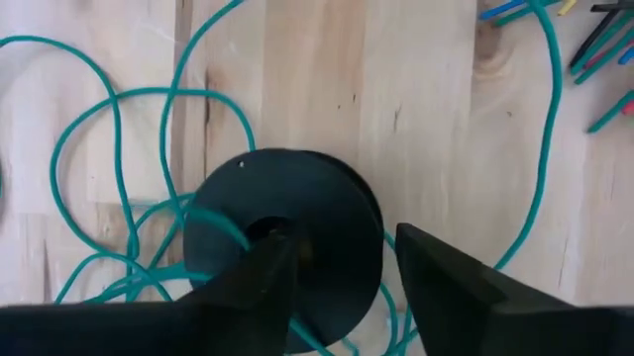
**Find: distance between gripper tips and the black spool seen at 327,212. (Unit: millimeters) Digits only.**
16

